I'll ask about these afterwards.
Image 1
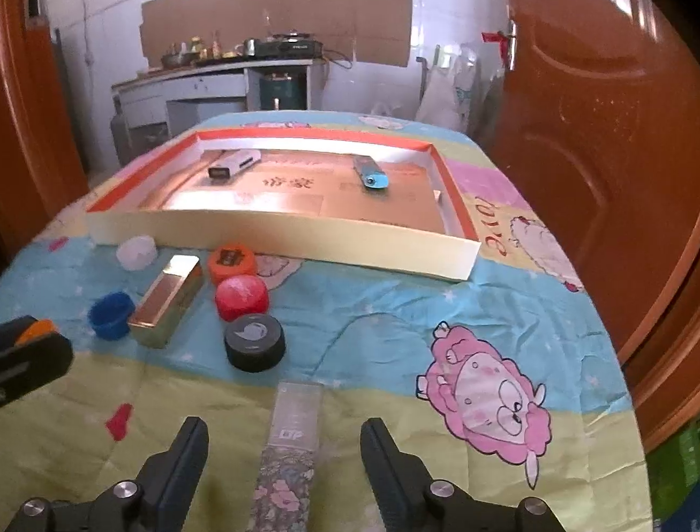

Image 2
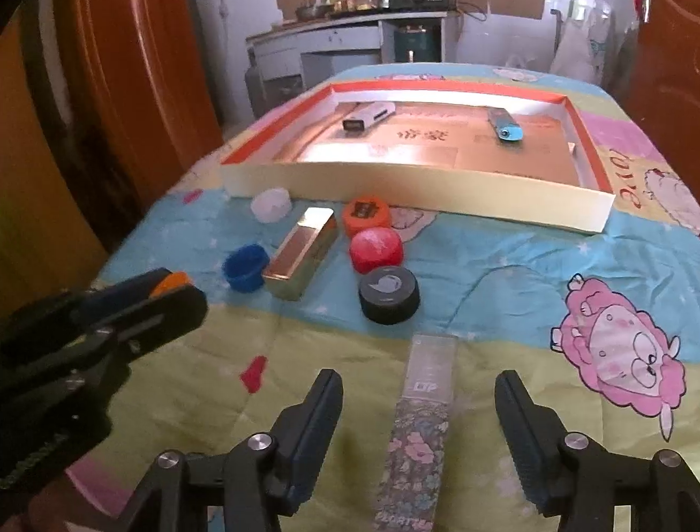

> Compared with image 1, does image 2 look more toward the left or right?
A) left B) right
A
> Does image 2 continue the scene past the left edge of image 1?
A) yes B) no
A
